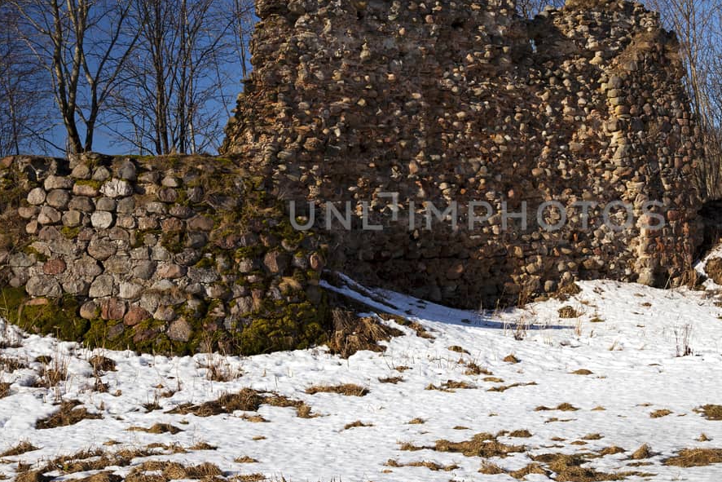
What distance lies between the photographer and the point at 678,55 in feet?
43.2

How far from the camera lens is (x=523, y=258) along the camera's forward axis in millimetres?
12173

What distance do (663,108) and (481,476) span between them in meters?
9.83

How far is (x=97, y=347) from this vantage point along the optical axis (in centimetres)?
842

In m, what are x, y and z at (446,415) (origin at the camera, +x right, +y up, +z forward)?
(0.73, -1.47, 6.85)

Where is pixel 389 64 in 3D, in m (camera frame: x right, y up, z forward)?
(0.42, 2.57, 11.73)

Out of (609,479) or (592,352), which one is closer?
(609,479)

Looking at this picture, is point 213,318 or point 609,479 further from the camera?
point 213,318

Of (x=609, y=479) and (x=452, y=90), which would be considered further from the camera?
(x=452, y=90)

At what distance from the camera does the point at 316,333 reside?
29.2 ft

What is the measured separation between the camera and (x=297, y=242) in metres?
9.12

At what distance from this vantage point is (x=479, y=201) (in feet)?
39.5

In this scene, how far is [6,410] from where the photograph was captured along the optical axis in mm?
6978

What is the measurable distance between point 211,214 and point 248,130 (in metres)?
2.54

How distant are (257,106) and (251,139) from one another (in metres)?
0.53

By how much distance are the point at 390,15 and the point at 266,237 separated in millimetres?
4471

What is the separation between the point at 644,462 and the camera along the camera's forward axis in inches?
206

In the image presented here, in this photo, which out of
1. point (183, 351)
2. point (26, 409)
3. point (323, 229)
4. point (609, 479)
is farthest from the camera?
point (323, 229)

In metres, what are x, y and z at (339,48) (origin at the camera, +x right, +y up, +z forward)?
(-0.29, 2.72, 11.50)

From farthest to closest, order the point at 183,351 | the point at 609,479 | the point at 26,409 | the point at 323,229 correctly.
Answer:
1. the point at 323,229
2. the point at 183,351
3. the point at 26,409
4. the point at 609,479

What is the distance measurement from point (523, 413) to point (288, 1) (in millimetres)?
7018

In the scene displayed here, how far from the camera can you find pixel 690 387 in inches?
304

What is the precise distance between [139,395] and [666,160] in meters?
9.30
